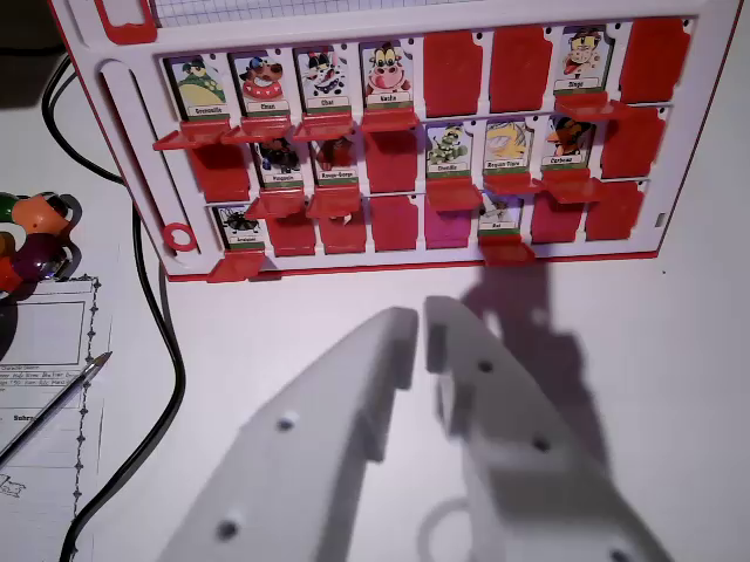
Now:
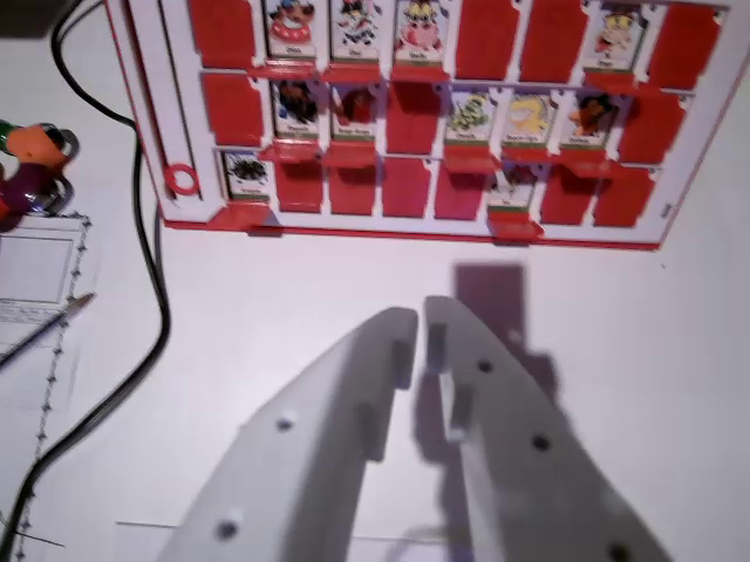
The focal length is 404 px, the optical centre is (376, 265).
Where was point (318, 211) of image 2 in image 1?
[312, 253]
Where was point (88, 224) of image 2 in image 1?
[97, 284]
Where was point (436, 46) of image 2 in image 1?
[405, 87]
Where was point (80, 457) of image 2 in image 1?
[113, 509]
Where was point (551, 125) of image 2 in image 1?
[530, 149]
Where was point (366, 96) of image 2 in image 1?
[343, 141]
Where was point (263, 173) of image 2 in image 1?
[255, 223]
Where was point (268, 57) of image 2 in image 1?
[244, 116]
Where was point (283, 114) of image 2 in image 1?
[266, 166]
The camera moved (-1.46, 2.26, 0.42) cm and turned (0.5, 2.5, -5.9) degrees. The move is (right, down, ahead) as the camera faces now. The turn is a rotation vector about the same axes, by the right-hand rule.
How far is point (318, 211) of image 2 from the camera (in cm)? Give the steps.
Same point in image 1: (312, 253)
Lens distortion: small
Without the rotation = (312, 253) rotated by (-0.5, -2.5, 5.9) degrees = (295, 249)
Shift in y = 249 - 211 = 38 px
Pixels from centre = 249 - 265 = -16 px
Depth = (focal length * move down - pixels from centre * move ahead) / shift = (404 * 2.26 - (-16) * 0.42) / 38 = (913.04 - (-6.72)) / 38 = 919.76 / 38 = 24.2 cm
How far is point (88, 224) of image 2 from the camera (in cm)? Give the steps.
Same point in image 1: (97, 284)
Lens distortion: small
Without the rotation = (97, 284) rotated by (-0.5, -2.5, 5.9) degrees = (69, 258)
Shift in y = 258 - 224 = 34 px
Pixels from centre = 258 - 265 = -7 px
Depth = (focal length * move down - pixels from centre * move ahead) / shift = (404 * 2.26 - (-7) * 0.42) / 34 = (913.04 - (-2.94)) / 34 = 915.98 / 34 = 26.9 cm
